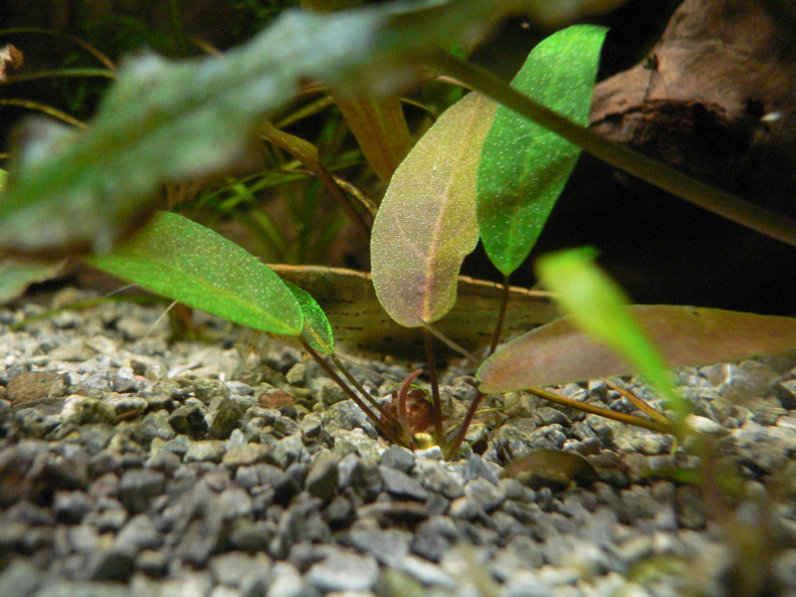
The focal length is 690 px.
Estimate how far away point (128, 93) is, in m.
0.06
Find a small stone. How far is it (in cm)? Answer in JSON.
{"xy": [36, 386], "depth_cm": 9.8}
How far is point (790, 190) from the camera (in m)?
0.12
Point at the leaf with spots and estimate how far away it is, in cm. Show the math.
Pixel: (531, 146)
Opposite edges: (494, 262), (577, 25)
Size in pixels = √((577 − 494)² + (262 − 25)²) = 251 px
True size ≈ 3.3 cm
Depth = focal length × true size / size in pixels = 690 × 3.3 / 251 = 9.1 cm
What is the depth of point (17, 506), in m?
0.07
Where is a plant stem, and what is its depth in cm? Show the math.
Pixel: (604, 412)
Opposite edges: (524, 390), (674, 430)
Size in pixels = √((674 − 524)² + (430 − 390)²) = 155 px
True size ≈ 2.1 cm
Depth = focal length × true size / size in pixels = 690 × 2.1 / 155 = 9.3 cm
